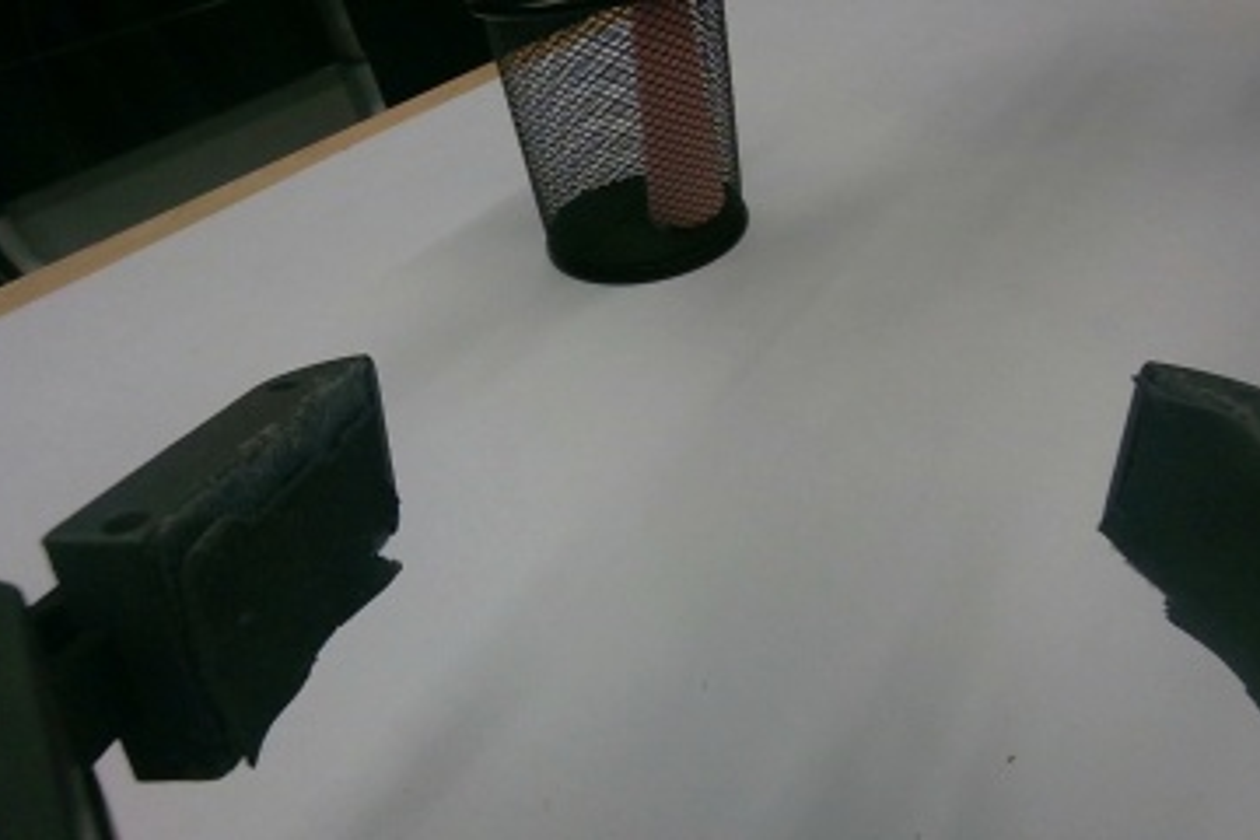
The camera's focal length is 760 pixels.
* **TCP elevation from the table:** 6 centimetres
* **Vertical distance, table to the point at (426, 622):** 0 centimetres
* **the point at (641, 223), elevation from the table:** 2 centimetres
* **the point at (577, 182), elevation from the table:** 4 centimetres
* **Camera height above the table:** 14 centimetres
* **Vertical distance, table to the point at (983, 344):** 0 centimetres
